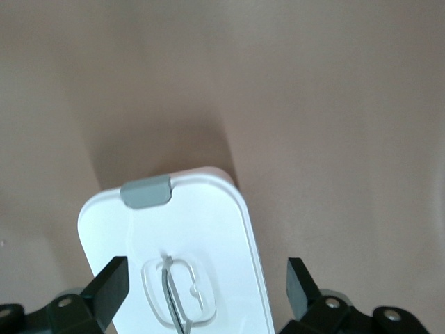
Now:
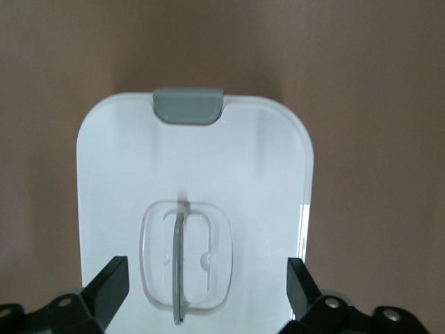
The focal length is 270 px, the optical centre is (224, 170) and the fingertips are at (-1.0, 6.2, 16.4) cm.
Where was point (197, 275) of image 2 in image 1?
[190, 301]
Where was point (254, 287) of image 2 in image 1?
[232, 301]
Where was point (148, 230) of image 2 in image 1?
[148, 280]
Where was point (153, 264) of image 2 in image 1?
[159, 301]
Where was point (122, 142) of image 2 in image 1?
[109, 227]
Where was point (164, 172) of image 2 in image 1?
[145, 241]
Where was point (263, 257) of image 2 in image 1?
[232, 280]
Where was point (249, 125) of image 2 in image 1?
[193, 198]
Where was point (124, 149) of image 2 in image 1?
[112, 232]
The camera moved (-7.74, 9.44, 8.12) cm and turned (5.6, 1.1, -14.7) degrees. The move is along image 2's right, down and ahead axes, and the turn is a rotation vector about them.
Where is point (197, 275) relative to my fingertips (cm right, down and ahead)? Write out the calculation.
In image 1: (190, 301)
Lens distortion: small
With the camera's turn undone = (190, 301) rotated by (-5.6, -1.1, 14.7) degrees = (145, 321)
Disparity in x = 145 - 197 = -52 px
Pixels from centre = 145 - 224 = -79 px
Depth = (focal length * move right - pixels from centre * move ahead) / disparity = (270 * (-7.74) - (-79) * 8.12) / (-52) = (-2089.8 - (-641.48)) / (-52) = -1448.32 / (-52) = 27.9 cm
Right of the camera = (x - centre x) * depth / focal length = (197 - 224) * 27.9 / 270 = -2.8 cm
Down from the camera = (y - centre y) * depth / focal length = (275 - 170) * 27.9 / 270 = 10.8 cm
From the fingertips = (right, down, depth) - fingertips = (-2.8, 10.8, 27.9) - (-1.0, 6.2, 16.4) = (-1.8, 4.6, 11.5) cm
Is that point where the fingertips would close? no
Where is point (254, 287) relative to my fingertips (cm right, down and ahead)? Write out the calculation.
In image 1: (232, 301)
Lens distortion: small
With the camera's turn undone = (232, 301) rotated by (-5.6, -1.1, 14.7) degrees = (188, 332)
Disparity in x = 188 - 254 = -66 px
Pixels from centre = 188 - 224 = -36 px
Depth = (focal length * move right - pixels from centre * move ahead) / disparity = (270 * (-7.74) - (-36) * 8.12) / (-66) = (-2089.8 - (-292.32)) / (-66) = -1797.48 / (-66) = 27.2 cm
Right of the camera: about 3.0 cm
Down from the camera: about 12.0 cm
From the fingertips = (right, down, depth) - fingertips = (3.0, 12.0, 27.2) - (-1.0, 6.2, 16.4) = (4.0, 5.8, 10.8) cm
Is that point where the fingertips would close? no
